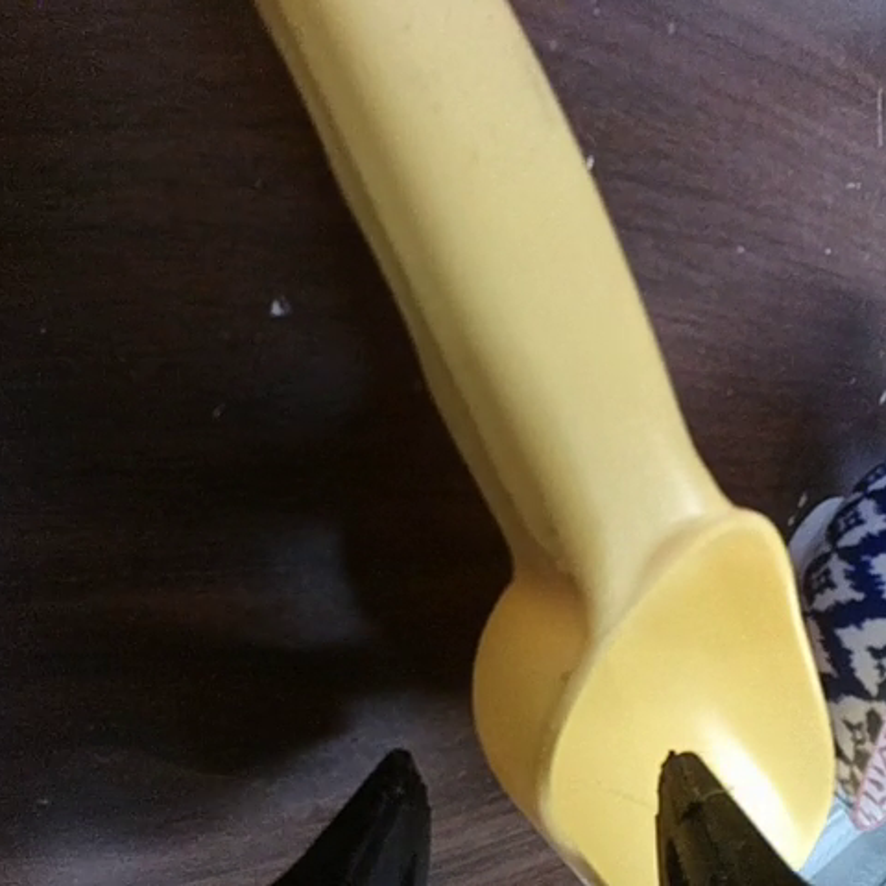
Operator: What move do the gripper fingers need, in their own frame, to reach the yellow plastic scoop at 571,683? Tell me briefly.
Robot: 0.1 inches to the right, 1.2 inches up and 0.3 inches back, relative to the hand.
